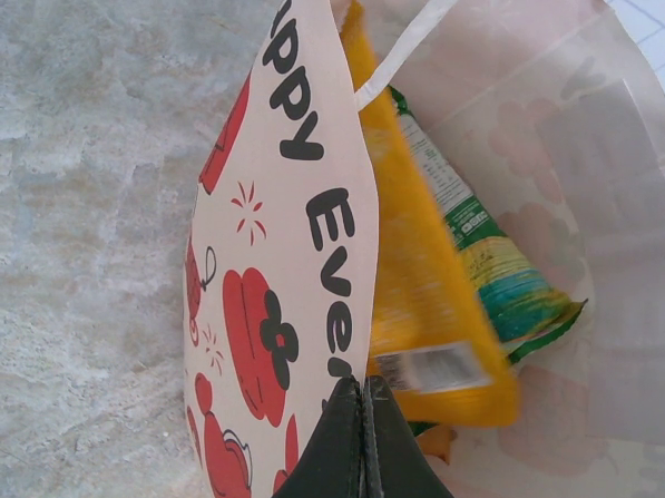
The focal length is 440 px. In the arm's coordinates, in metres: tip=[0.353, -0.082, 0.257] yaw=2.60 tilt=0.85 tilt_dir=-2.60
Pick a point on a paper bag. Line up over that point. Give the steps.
Paper bag: at (284, 314)
Going straight down, the gripper lands at: (306, 390)
Gap right in the image: about -0.005 m
Gap up in the image: about 0.022 m
Image right, in the arm's axes = (cos(yaw), sin(yaw)) = (cos(2.60), sin(2.60)) = (-0.857, 0.516)
Image up, in the arm's axes = (-sin(yaw), cos(yaw)) = (-0.516, -0.857)
Move = gap right * image right + gap up * image up = -0.005 * (-0.857, 0.516) + 0.022 * (-0.516, -0.857) = (-0.007, -0.021) m
Goal = tip + move = (0.353, -0.082) + (-0.007, -0.021) = (0.346, -0.103) m
Distance to move = sqrt((-0.007)^2 + (-0.021)^2) = 0.022 m
Lined up before the move (within 0.02 m)? 0.022 >= 0.02, so no
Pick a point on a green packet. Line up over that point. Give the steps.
Green packet: at (501, 275)
Going straight down, the gripper lands at: (306, 390)
Gap right in the image: about 0.112 m
Gap up in the image: about 0.047 m
Image right, in the arm's axes = (cos(yaw), sin(yaw)) = (cos(2.60), sin(2.60)) = (-0.857, 0.516)
Image up, in the arm's axes = (-sin(yaw), cos(yaw)) = (-0.516, -0.857)
Move = gap right * image right + gap up * image up = 0.112 * (-0.857, 0.516) + 0.047 * (-0.516, -0.857) = (-0.120, 0.018) m
Goal = tip + move = (0.353, -0.082) + (-0.120, 0.018) = (0.233, -0.064) m
Distance to move = sqrt((-0.120)^2 + 0.018^2) = 0.121 m
Lined up before the move (within 0.02 m)? 0.121 >= 0.02, so no
